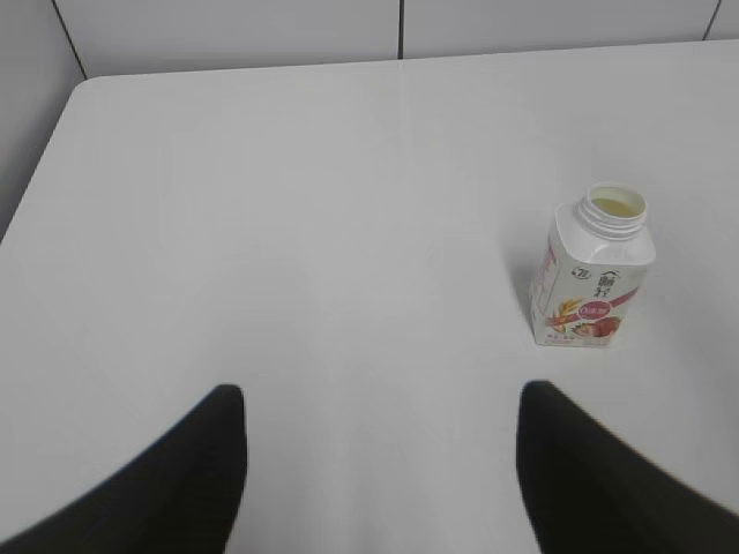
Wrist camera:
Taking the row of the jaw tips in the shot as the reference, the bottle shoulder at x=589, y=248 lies above it.
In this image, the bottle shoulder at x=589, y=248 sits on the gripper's right.
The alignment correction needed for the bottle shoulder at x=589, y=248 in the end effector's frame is 13.1 cm right and 4.4 cm down.
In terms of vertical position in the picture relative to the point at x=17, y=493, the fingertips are further up.
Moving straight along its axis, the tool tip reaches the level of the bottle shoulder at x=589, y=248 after 23.0 cm.
